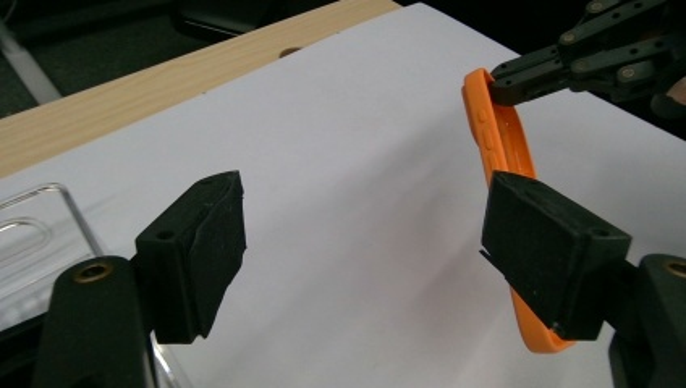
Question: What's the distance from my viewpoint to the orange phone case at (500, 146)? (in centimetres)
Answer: The z-distance from the camera to the orange phone case at (500, 146) is 18.1 centimetres.

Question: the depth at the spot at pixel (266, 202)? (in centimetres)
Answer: The distance between the lens and the spot at pixel (266, 202) is 29.5 centimetres.

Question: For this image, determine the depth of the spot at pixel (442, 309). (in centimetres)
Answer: From where the picture was taken, the spot at pixel (442, 309) is about 26.1 centimetres away.

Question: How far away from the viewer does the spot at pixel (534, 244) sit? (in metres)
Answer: The distance between the lens and the spot at pixel (534, 244) is 0.083 metres.

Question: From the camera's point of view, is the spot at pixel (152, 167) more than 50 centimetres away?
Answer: No

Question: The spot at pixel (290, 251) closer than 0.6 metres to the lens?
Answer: Yes

